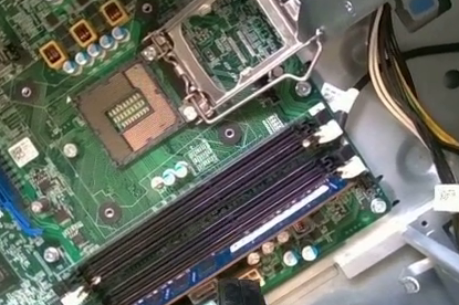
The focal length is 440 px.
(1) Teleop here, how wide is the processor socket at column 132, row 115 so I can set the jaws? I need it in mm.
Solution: 40mm
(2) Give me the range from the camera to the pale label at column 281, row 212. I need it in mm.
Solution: 209mm
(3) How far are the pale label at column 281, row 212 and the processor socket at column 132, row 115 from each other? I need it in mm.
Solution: 89mm
